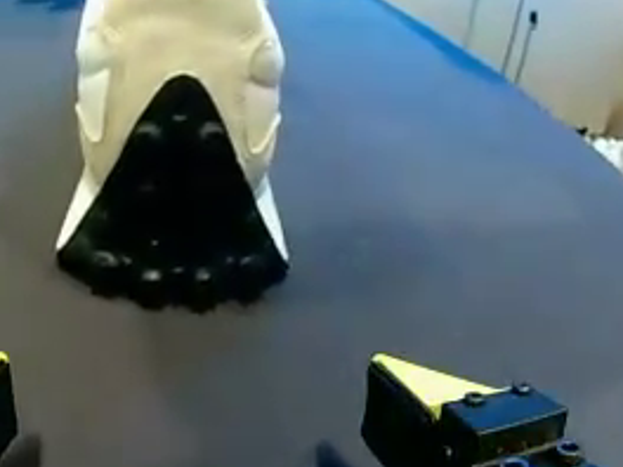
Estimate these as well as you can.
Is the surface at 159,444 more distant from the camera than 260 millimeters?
No.
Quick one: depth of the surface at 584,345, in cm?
The depth of the surface at 584,345 is 21 centimeters.
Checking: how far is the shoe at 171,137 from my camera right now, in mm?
From the lens, the shoe at 171,137 is about 142 millimeters away.
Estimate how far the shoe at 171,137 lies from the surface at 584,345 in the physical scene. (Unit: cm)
Between the surface at 584,345 and the shoe at 171,137, the distance is 20 centimeters.
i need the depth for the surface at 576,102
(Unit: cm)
The surface at 576,102 lies at roughly 255 centimeters from the camera.
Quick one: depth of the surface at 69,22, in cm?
Measured from the camera, the surface at 69,22 is 45 centimeters away.
